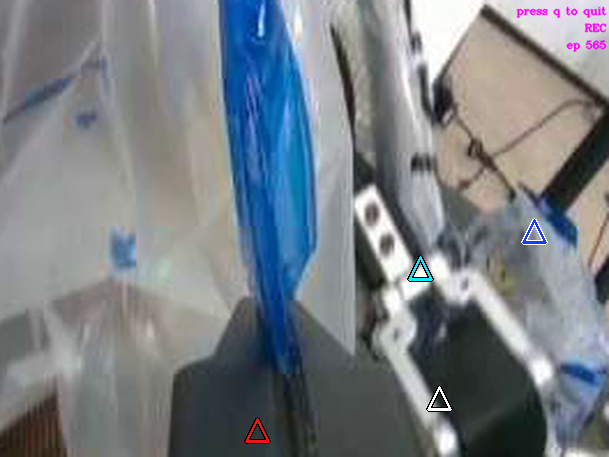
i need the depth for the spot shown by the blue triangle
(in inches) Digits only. 52.3
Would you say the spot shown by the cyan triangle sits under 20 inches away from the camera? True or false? true
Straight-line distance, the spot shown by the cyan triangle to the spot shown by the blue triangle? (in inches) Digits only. 44.1
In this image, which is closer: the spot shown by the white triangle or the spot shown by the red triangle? spot shown by the red triangle
